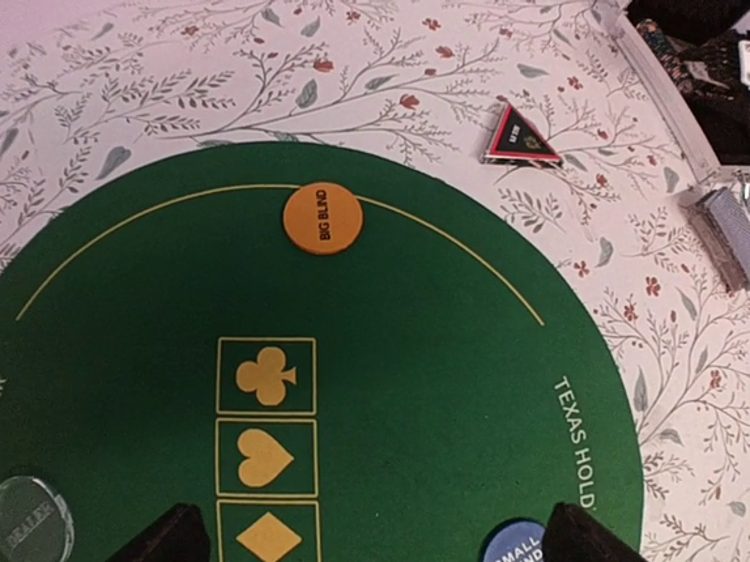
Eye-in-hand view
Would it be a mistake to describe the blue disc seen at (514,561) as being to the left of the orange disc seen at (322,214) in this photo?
Yes
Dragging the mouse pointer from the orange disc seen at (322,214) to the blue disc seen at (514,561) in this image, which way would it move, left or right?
Right
